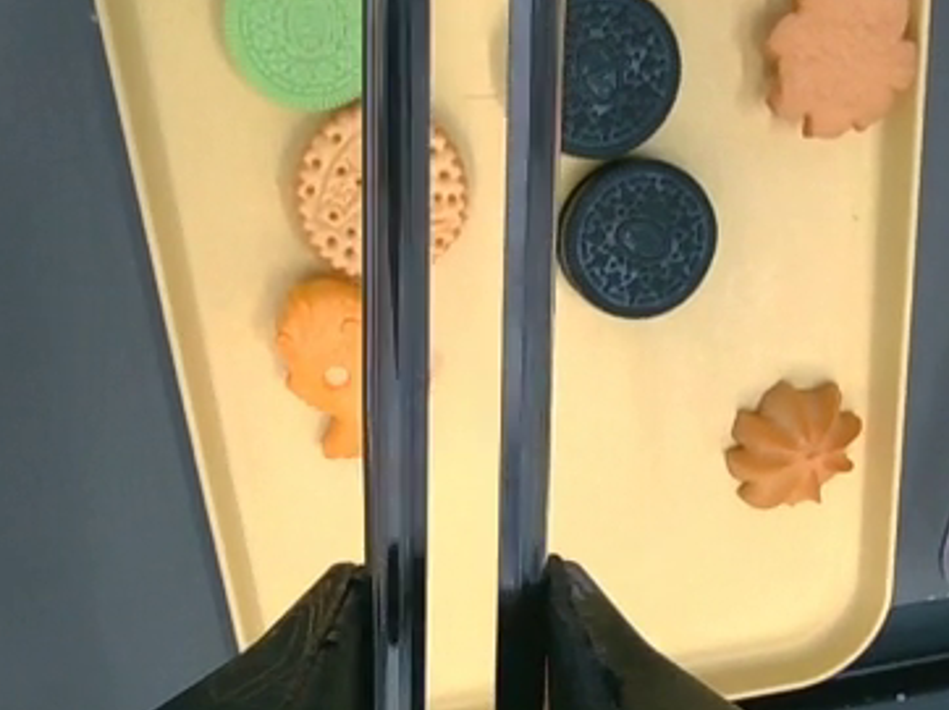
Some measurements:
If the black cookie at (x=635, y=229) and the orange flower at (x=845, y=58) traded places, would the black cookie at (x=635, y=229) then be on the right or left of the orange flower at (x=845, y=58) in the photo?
right
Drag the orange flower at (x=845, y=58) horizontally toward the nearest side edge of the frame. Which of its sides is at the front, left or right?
right
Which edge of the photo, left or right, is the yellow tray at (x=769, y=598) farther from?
left
